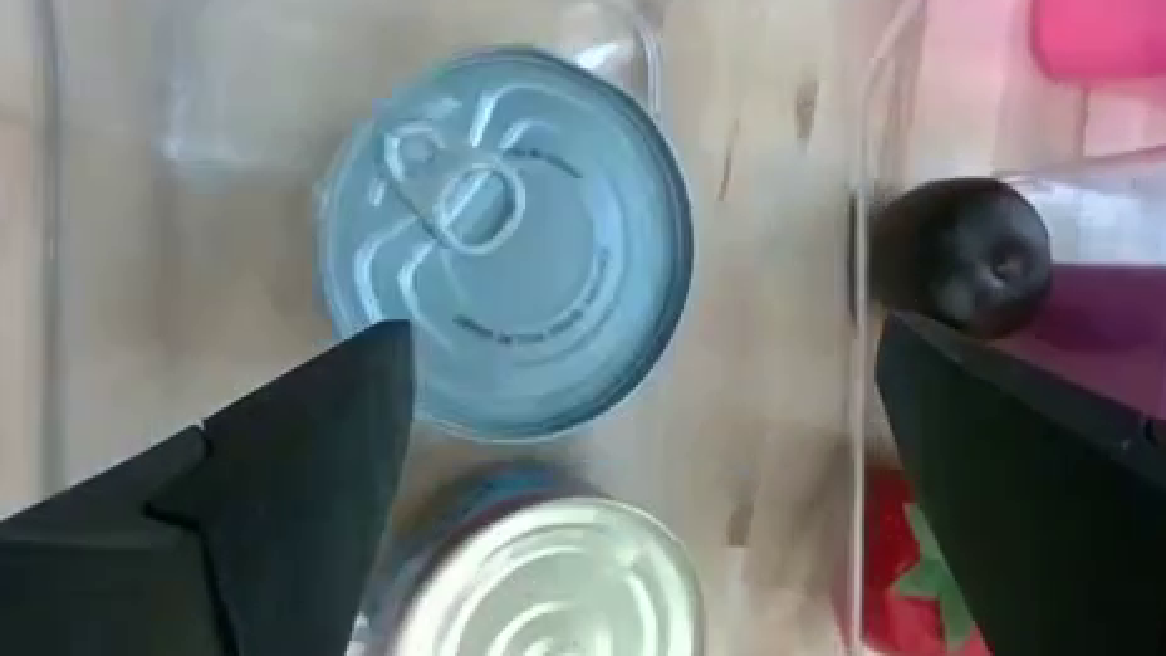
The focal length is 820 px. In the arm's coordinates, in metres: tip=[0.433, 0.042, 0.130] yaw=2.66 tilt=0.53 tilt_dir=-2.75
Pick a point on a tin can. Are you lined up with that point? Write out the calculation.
Tin can: pixel (506, 219)
Spot straight below the gripper: (521, 321)
Gap right in the picture ≈ -0.003 m
Gap up in the picture ≈ 0.022 m
Picture right, in the arm's axes = (cos(yaw), sin(yaw)) = (cos(2.66), sin(2.66)) = (-0.886, 0.463)
Picture up, in the arm's axes = (-sin(yaw), cos(yaw)) = (-0.463, -0.886)
Move = gap right · picture right + gap up · picture up = -0.003 · (-0.886, 0.463) + 0.022 · (-0.463, -0.886) = (-0.008, -0.021) m
New position = tip + move = (0.433, 0.042) + (-0.008, -0.021) = (0.425, 0.021) m
Distance to move = √((-0.008)² + (-0.021)²) = 0.022 m
Lined up (within 0.02 m)? 0.022 ≥ 0.02, so no
